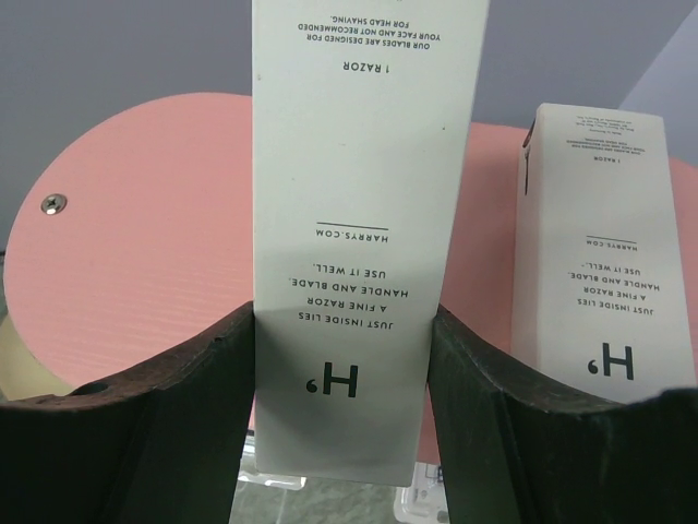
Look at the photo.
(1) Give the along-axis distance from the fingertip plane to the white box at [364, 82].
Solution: 20 mm
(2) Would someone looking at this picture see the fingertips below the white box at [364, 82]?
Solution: yes
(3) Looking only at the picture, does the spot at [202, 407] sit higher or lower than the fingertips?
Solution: lower
